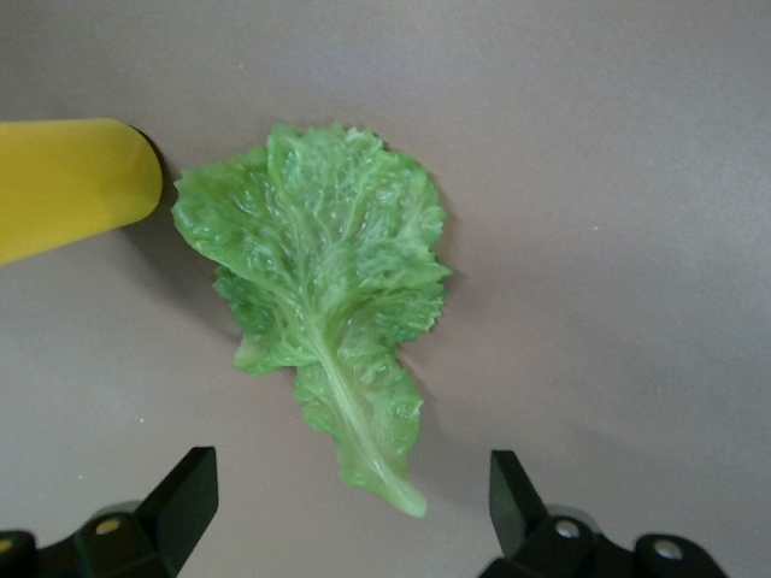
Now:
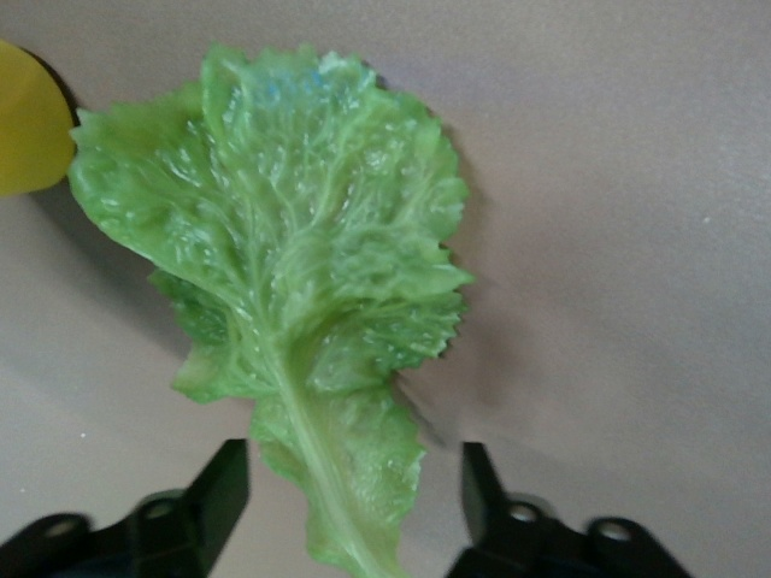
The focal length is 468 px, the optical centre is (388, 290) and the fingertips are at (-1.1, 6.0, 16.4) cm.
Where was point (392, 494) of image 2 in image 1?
[400, 432]
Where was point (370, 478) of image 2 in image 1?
[385, 420]
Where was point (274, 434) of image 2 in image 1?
[313, 393]
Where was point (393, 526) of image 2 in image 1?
[402, 457]
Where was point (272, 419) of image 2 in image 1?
[311, 382]
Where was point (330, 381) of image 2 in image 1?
[354, 350]
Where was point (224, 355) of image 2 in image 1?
[272, 340]
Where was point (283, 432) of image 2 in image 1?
[320, 391]
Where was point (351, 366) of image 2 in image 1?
[368, 340]
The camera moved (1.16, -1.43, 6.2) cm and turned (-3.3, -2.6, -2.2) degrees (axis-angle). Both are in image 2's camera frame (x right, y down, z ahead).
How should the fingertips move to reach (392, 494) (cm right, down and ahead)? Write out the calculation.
Same point in image 1: (400, 432)
Lens distortion: small
Corrected for the turn = (400, 432) rotated by (3.3, 2.6, 2.2) degrees = (416, 404)
Shift in y = 404 − 494 = -90 px
Pixels from centre = 404 − 290 = 114 px
Depth = (focal length × move down − pixels from centre × move ahead) / shift = (468 × (-1.43) − 114 × 6.2) / (-90) = (-669.24 − 706.8) / (-90) = -1376.04 / (-90) = 15.3 cm
Right of the camera = (x − centre x) × depth / focal length = (392 − 388) × 15.3 / 468 = 0.1 cm
Down from the camera = (y − centre y) × depth / focal length = (494 − 290) × 15.3 / 468 = 6.7 cm
Offset = (right, down, depth) − fingertips = (0.1, 6.7, 15.3) − (-1.1, 6.0, 16.4) = (1.2, 0.7, -1.1) cm
Is that point where the fingertips would close? yes
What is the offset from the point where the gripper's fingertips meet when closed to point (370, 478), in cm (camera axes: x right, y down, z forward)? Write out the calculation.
Same point in image 1: (385, 420)
Lens distortion: small
Corrected for the turn = (385, 420) rotated by (3.3, 2.6, 2.2) degrees = (402, 392)
Shift in y = 392 − 478 = -86 px
Pixels from centre = 392 − 290 = 102 px
Depth = (focal length × move down − pixels from centre × move ahead) / shift = (468 × (-1.43) − 102 × 6.2) / (-86) = (-669.24 − 632.4) / (-86) = -1301.64 / (-86) = 15.1 cm
Right of the camera = (x − centre x) × depth / focal length = (370 − 388) × 15.1 / 468 = -0.6 cm
Down from the camera = (y − centre y) × depth / focal length = (478 − 290) × 15.1 / 468 = 6.1 cm
Offset = (right, down, depth) − fingertips = (-0.6, 6.1, 15.1) − (-1.1, 6.0, 16.4) = (0.5, 0.1, -1.3) cm
Is that point where the fingertips would close? yes
